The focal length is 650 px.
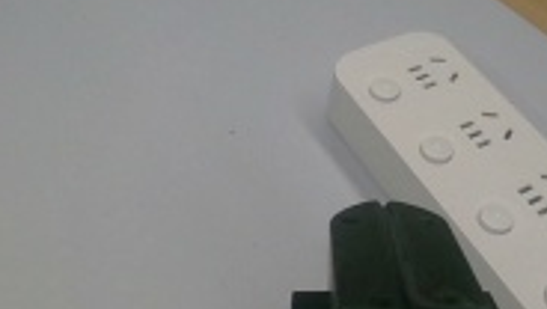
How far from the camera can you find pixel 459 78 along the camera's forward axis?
1.043 ft

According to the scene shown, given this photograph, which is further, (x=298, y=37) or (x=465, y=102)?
(x=298, y=37)

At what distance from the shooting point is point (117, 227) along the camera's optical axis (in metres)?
0.294

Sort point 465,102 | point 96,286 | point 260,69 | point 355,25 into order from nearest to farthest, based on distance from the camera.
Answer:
1. point 96,286
2. point 465,102
3. point 260,69
4. point 355,25

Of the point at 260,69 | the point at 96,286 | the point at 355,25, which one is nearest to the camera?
the point at 96,286

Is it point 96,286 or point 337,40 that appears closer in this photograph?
point 96,286

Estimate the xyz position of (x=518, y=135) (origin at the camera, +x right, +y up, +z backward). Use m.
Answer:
(0.113, 0.009, -0.294)

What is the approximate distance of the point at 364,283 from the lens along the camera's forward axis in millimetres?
79

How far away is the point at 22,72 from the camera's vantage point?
358mm

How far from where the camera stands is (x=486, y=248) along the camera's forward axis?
25.3 centimetres

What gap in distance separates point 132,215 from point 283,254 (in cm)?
7.2

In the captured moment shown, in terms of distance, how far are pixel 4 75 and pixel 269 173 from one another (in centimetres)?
15.5

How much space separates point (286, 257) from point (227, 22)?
0.548 ft

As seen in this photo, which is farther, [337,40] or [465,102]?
[337,40]

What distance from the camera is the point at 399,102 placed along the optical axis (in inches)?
12.03

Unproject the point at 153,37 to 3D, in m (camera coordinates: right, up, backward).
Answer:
(-0.068, 0.066, -0.383)

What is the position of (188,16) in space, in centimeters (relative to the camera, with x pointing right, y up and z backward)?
(-4.9, 8.1, -39.6)

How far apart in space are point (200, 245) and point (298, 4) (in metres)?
0.185

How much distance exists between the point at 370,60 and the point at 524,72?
0.355 feet

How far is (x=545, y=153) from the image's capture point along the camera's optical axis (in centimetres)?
28.7

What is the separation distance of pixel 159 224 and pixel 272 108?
9.2cm

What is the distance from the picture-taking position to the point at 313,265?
28.3cm

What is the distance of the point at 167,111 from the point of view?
13.52 inches
